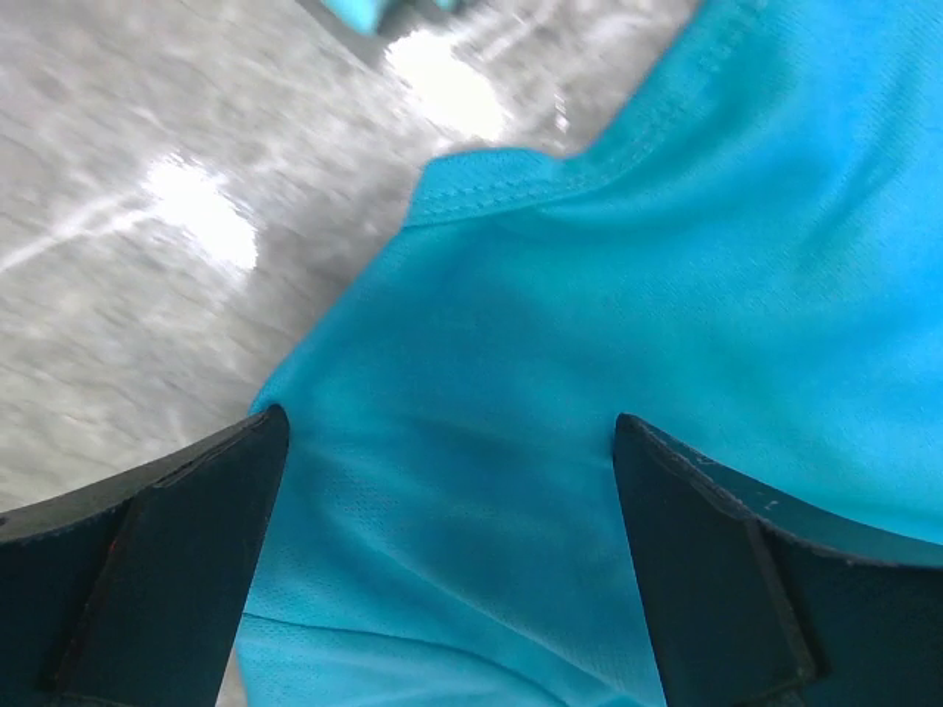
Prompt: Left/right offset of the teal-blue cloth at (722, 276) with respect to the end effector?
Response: 75 mm right

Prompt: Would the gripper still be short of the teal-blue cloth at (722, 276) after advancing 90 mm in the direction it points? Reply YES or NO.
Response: NO

